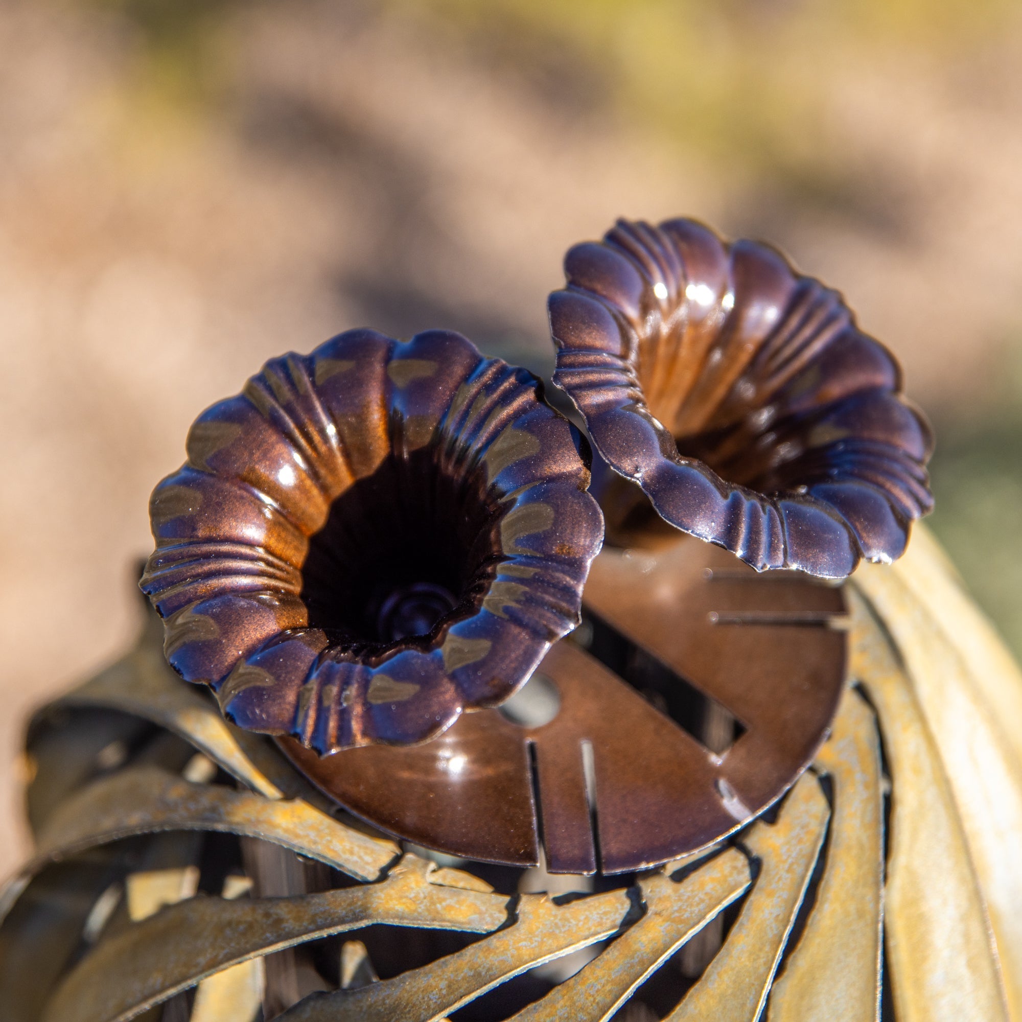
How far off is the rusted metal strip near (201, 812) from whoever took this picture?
I'd estimate 237 mm.
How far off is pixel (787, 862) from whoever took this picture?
I'd estimate 236 mm.
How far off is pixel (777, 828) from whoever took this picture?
I'd estimate 238 mm.
